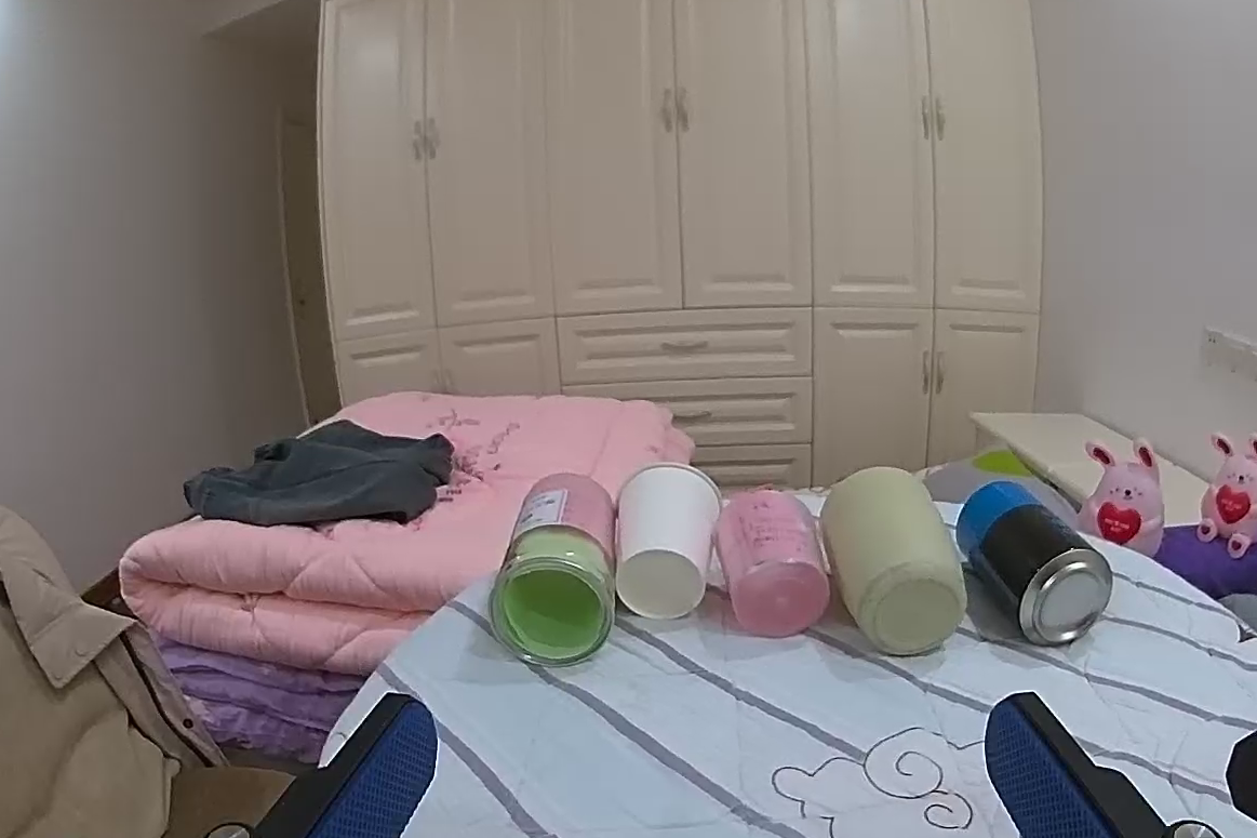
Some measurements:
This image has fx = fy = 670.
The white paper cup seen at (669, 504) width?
Approximately 57 mm.
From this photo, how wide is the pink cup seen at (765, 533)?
Around 56 mm, I'd say.
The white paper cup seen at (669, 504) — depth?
It's 414 mm away.
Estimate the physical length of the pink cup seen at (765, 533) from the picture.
89 mm.
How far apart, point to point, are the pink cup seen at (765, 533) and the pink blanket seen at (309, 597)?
roughly 776 mm
